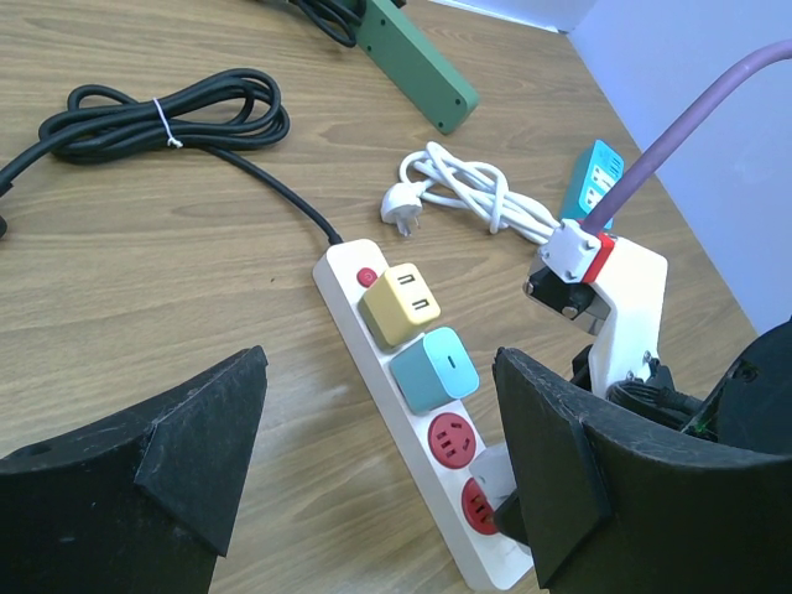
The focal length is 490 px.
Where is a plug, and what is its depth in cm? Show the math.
Position in the image: (400, 210)
Edge pixels: (398, 231), (404, 182)
Span in pixels = √((404 - 398)² + (231 - 182)²) = 49 px
Actual span ≈ 4.1 cm
Distance from the camera = focal length × actual span / span in pixels = 490 × 4.1 / 49 = 41.0 cm
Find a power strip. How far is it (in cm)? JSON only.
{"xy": [490, 562], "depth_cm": 29.5}
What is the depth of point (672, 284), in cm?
60.8
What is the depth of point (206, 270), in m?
0.321
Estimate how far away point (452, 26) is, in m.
0.633
